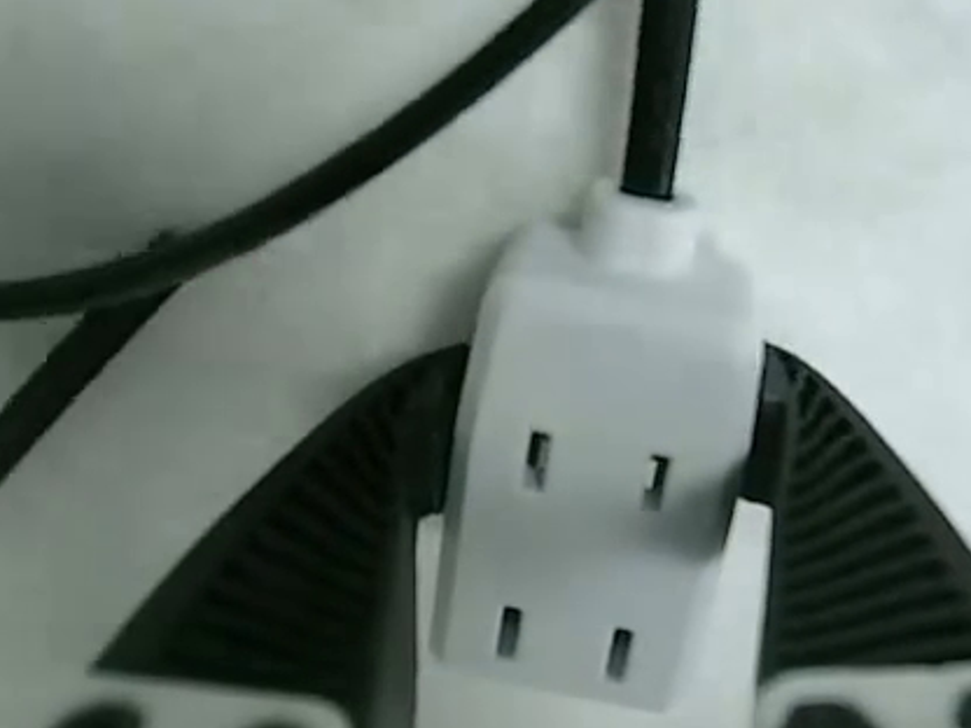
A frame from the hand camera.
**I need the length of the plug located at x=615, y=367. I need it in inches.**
Roughly 2.5 inches.

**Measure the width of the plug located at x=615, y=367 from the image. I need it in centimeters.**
Roughly 3.4 centimeters.

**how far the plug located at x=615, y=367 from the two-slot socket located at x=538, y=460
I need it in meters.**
Roughly 0.016 meters.

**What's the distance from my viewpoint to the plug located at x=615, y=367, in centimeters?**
Roughly 11.9 centimeters.

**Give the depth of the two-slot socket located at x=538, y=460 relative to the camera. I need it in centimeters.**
Roughly 12.6 centimeters.

